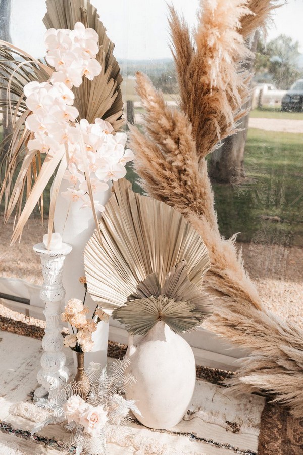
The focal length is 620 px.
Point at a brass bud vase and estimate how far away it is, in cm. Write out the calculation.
Pixel: (81, 378)
Edges: (80, 352), (82, 399)
Size in pixels = √((82 − 80)² + (399 − 352)²) = 47 px
Physical size ≈ 12.0 cm
Distance from the camera = focal length × physical size / size in pixels = 620 × 12.0 / 47 = 158.3 cm
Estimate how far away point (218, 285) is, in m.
1.679
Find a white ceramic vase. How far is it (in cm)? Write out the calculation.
Pixel: (74, 266)
Edges: (65, 180), (96, 362)
Size in pixels = √((96 − 65)² + (362 − 180)²) = 185 px
Physical size ≈ 48.9 cm
Distance from the camera = focal length × physical size / size in pixels = 620 × 48.9 / 185 = 163.9 cm
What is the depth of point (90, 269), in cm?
156.7
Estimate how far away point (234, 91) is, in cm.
152.0
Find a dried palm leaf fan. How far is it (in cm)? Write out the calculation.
Pixel: (146, 264)
Edges: (113, 186), (181, 330)
Size in pixels = √((181 − 113)² + (330 − 186)²) = 159 px
Physical size ≈ 41.2 cm
Distance from the camera = focal length × physical size / size in pixels = 620 × 41.2 / 159 = 160.7 cm
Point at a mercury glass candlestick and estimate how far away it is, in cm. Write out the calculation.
Pixel: (53, 315)
Edges: (47, 394), (53, 234)
Size in pixels = √((53 − 47)² + (394 − 234)²) = 160 px
Physical size ≈ 42.6 cm
Distance from the camera = focal length × physical size / size in pixels = 620 × 42.6 / 160 = 165.1 cm
